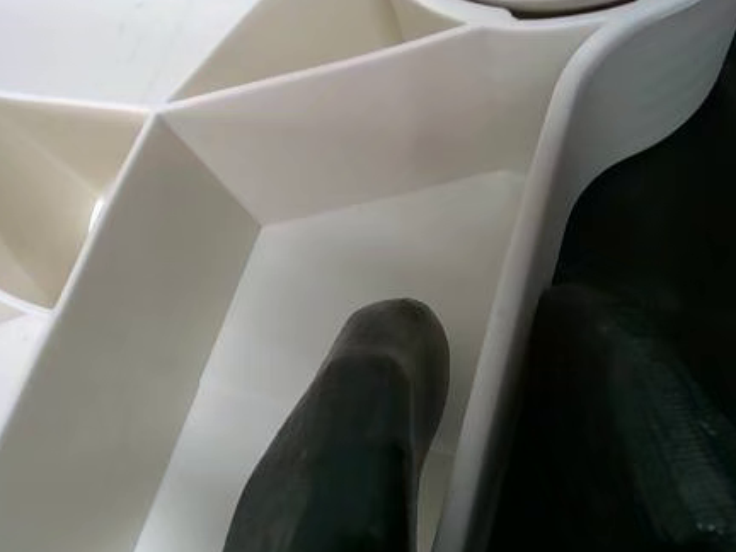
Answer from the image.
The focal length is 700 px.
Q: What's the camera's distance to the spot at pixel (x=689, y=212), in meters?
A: I'd estimate 0.105 meters.
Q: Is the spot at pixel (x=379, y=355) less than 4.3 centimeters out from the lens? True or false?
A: false
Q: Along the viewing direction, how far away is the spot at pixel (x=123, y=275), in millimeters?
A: Somewhere near 112 millimeters.
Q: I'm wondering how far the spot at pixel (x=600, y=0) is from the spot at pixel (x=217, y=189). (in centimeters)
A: Around 7.3 centimeters.
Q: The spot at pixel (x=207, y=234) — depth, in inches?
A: About 5.0 inches.
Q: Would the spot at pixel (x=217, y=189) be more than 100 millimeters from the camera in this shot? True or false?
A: true
